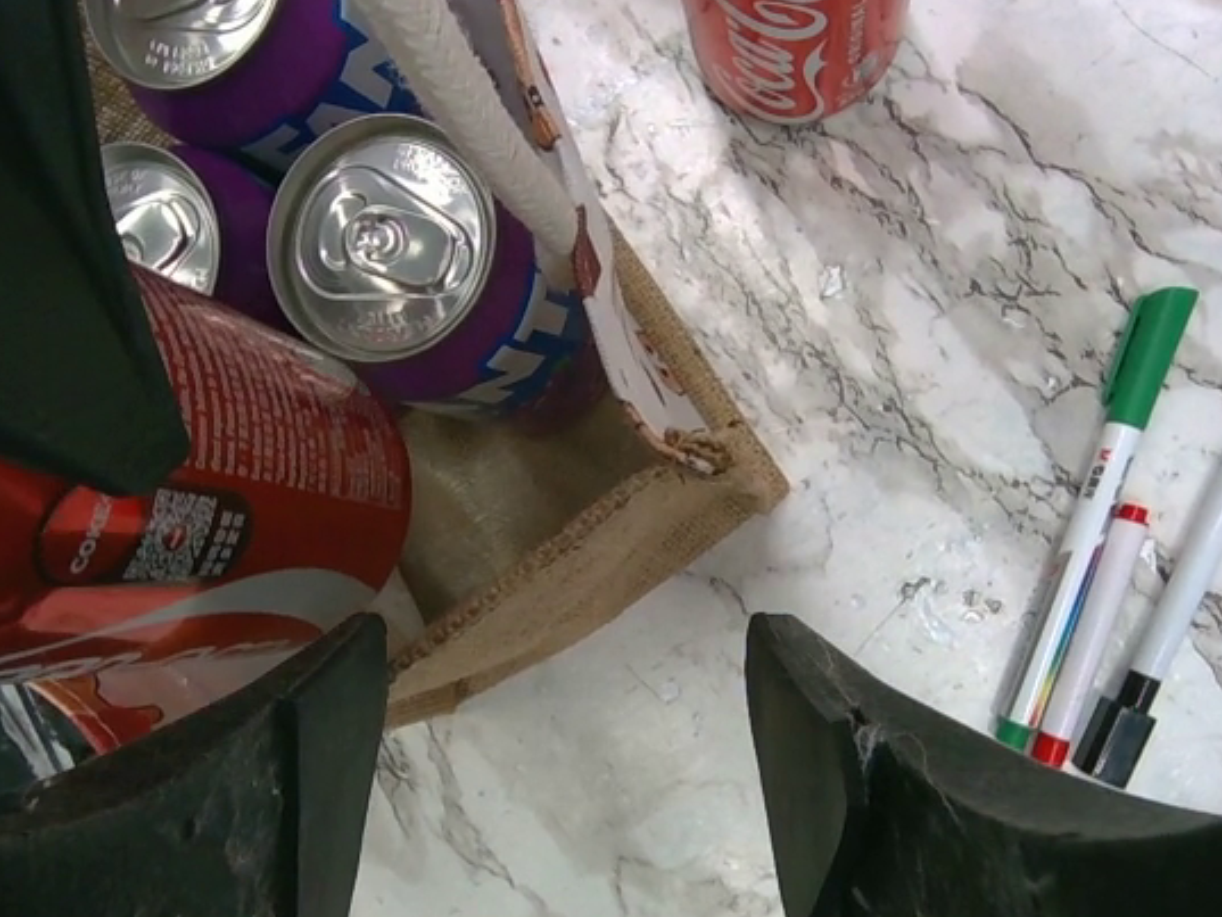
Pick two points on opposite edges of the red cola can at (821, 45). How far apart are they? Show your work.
True size ≈ 5.7 cm
Endpoints: (695, 45), (895, 45)
Apparent size = 895 − 695 = 200 px
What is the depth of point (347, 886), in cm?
12.2
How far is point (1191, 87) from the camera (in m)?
0.26
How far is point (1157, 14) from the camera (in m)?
0.26
